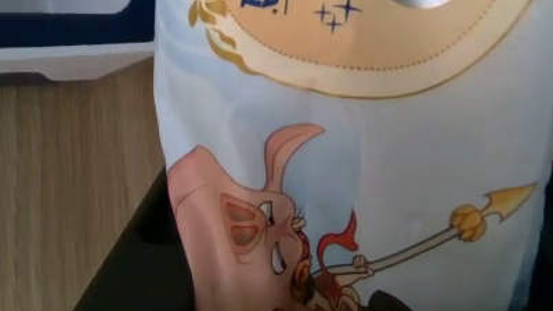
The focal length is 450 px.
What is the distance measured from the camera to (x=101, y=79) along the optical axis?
0.243 meters

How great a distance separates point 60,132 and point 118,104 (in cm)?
3.6

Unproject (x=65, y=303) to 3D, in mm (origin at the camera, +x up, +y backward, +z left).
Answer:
(-69, -223, 99)

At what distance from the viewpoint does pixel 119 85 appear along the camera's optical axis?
0.251 meters

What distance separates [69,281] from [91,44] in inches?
4.49

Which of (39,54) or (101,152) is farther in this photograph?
(101,152)

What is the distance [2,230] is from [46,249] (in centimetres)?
2.2

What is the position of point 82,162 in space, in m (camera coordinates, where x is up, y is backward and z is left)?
(-0.003, -0.232, 0.096)

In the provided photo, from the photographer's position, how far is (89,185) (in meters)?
0.235

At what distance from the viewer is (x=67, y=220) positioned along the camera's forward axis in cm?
22.5

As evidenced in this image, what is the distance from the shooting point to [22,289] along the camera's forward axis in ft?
0.684

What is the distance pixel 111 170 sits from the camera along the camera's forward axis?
0.245 m

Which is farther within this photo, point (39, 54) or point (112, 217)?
point (112, 217)

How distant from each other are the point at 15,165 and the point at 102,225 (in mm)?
52

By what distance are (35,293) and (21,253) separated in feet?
0.064

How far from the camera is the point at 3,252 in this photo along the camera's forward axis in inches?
7.99

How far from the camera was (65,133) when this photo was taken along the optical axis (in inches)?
8.91

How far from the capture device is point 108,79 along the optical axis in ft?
0.806

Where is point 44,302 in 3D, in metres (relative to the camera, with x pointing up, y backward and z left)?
(-0.066, -0.215, 0.104)
